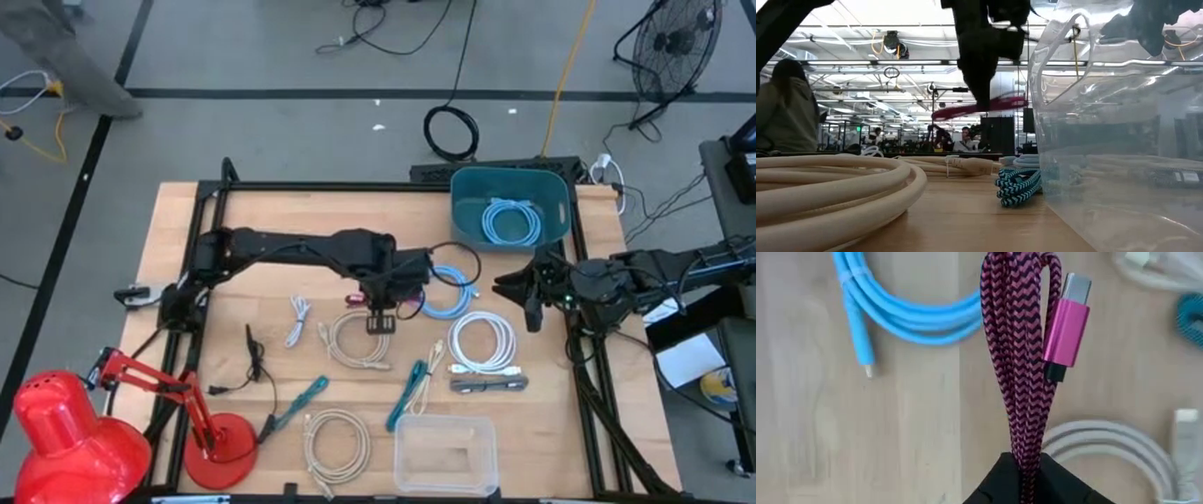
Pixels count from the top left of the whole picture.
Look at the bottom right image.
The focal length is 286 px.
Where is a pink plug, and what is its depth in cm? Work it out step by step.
Location: (1066, 330)
Edge pixels: (1051, 380), (1081, 276)
Size in the image = sqrt((1081 - 1051)^2 + (380 - 276)^2) = 108 px
Real size ≈ 3.2 cm
Distance from the camera = focal length * real size / size in the image = 286 * 3.2 / 108 = 8.5 cm
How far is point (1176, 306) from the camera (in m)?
0.191
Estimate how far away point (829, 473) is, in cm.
22.2
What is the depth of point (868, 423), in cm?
21.5
